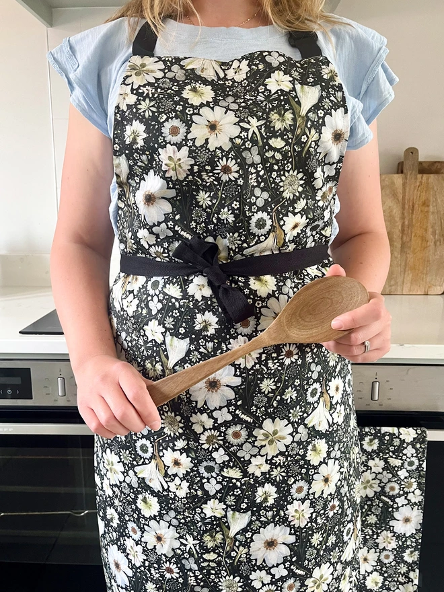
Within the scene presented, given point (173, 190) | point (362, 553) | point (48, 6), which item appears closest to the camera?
point (173, 190)

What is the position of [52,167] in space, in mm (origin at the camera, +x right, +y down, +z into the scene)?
(-492, -373, 1449)

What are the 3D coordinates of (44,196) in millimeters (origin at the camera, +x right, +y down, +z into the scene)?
(-522, -294, 1474)

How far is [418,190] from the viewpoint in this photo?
1.31 metres

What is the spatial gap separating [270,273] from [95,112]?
30 cm

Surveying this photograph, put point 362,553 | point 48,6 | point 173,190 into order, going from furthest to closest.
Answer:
point 48,6, point 362,553, point 173,190

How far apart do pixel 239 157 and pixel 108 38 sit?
0.79 ft

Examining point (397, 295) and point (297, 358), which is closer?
point (297, 358)

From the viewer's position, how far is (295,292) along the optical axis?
603mm

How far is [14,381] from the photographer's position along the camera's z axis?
3.23ft

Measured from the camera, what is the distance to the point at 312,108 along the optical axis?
0.60 meters

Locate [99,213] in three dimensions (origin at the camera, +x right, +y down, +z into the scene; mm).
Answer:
(-166, -112, 681)

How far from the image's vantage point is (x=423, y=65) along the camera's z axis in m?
1.35

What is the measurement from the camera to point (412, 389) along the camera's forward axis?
0.96 m

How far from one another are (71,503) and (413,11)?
1476 millimetres

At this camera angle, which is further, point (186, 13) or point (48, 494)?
point (48, 494)

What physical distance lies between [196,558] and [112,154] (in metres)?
0.51

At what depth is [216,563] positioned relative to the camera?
1.99 feet

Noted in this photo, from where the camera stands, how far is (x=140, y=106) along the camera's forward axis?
1.92ft

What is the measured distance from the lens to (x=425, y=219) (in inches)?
52.1

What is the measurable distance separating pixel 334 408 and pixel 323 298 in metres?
0.16

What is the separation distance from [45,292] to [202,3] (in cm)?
97

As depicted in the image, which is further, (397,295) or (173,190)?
(397,295)
